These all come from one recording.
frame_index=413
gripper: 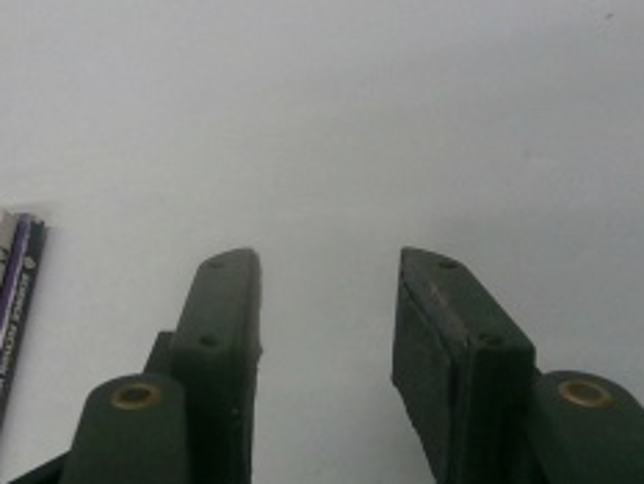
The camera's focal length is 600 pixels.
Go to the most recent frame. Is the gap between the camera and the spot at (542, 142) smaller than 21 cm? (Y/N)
Y
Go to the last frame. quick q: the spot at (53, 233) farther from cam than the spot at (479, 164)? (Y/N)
Y
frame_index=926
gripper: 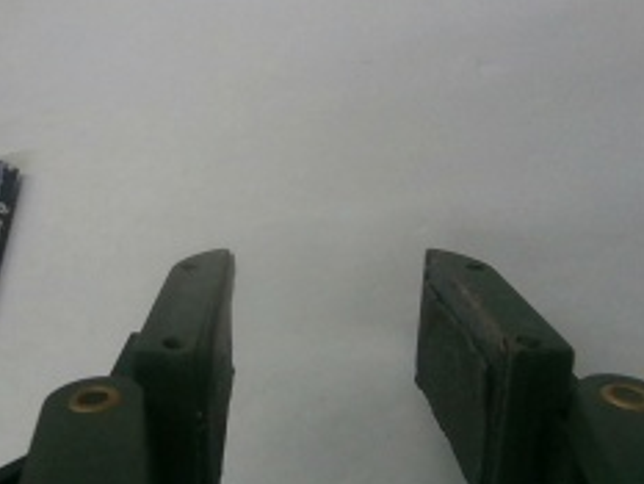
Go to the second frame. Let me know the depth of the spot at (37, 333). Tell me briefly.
It's roughly 16.7 cm from the lens.
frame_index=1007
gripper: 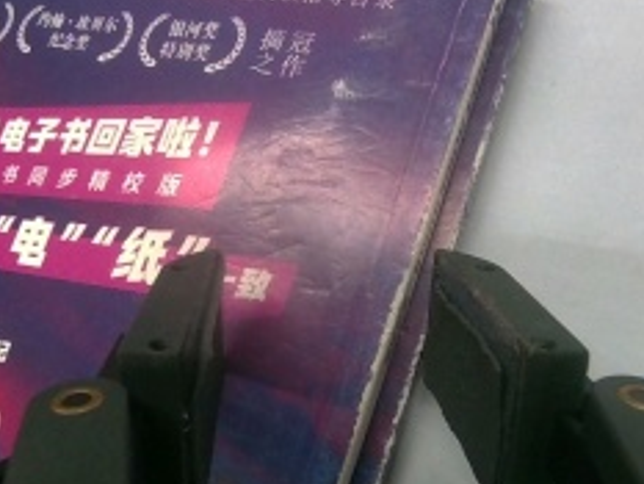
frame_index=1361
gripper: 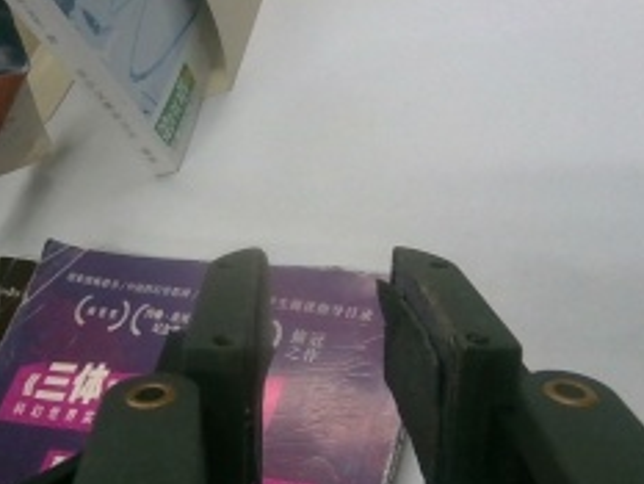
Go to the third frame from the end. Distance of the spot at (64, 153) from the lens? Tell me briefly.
Close to 19.1 cm.
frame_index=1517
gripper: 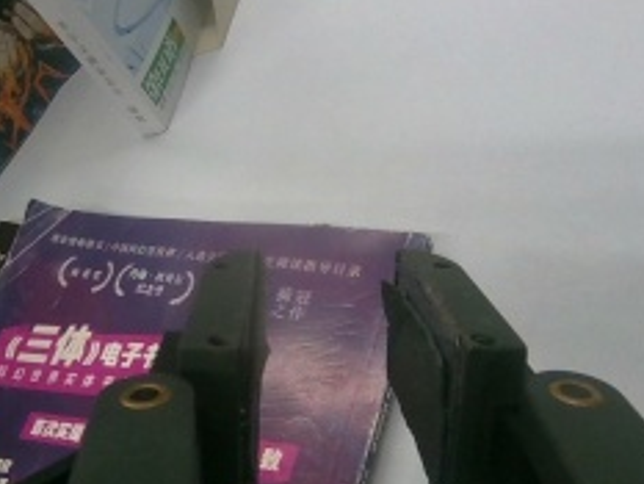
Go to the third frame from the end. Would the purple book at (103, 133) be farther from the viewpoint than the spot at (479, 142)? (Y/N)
Y
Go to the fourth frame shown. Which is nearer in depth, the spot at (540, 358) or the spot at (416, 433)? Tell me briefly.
That's the spot at (416, 433).
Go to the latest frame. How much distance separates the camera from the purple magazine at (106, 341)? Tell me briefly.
19.9 cm.
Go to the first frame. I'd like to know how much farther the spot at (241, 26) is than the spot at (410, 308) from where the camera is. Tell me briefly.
9.9 cm more distance.
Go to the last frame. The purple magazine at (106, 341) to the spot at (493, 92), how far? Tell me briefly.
Roughly 16.1 cm in a straight line.
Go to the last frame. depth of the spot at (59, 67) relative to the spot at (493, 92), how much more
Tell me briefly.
15.1 cm behind.
